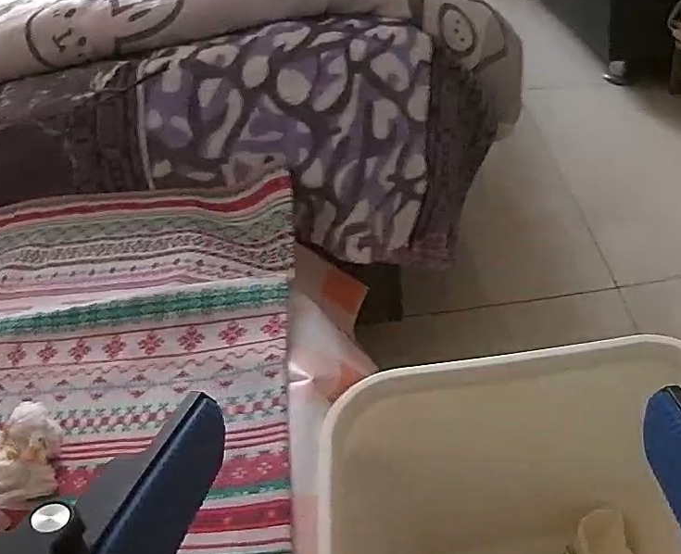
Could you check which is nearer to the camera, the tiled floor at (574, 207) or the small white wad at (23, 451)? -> the small white wad
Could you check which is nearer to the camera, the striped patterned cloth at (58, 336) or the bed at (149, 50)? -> the striped patterned cloth
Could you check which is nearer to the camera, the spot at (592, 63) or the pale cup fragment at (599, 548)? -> the pale cup fragment at (599, 548)
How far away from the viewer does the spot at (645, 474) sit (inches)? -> approximately 13.7 inches
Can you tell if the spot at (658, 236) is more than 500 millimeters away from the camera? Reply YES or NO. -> YES
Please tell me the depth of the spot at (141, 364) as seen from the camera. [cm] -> approximately 35.5 centimeters
